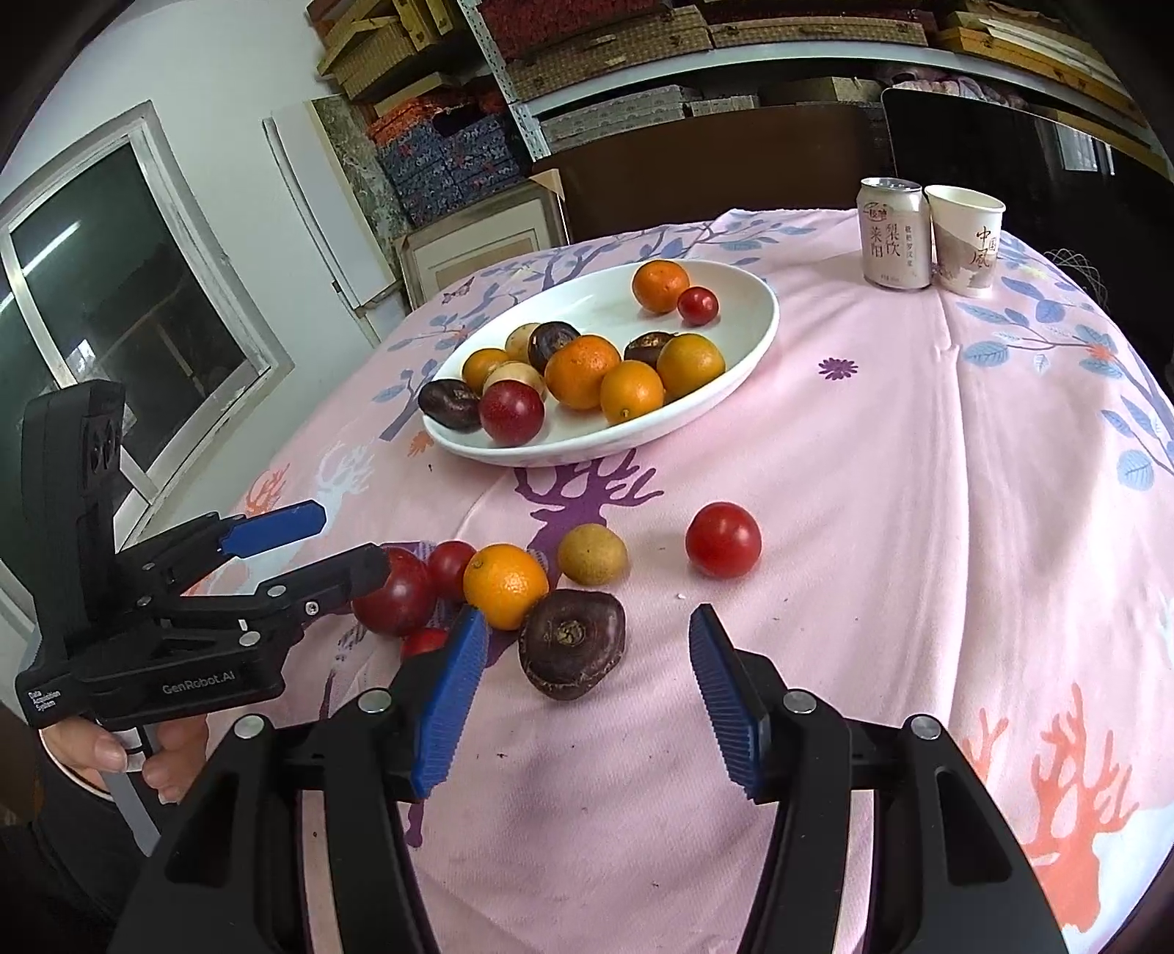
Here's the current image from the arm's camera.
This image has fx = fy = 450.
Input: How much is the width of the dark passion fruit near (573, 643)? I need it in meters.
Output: 0.045 m
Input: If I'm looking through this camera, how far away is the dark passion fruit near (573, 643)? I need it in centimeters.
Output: 16.1 cm
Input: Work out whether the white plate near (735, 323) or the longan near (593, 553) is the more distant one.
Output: The white plate
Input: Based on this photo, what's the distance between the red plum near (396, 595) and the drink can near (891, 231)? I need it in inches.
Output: 15.9 in
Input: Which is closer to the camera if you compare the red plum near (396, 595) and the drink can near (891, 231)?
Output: The red plum
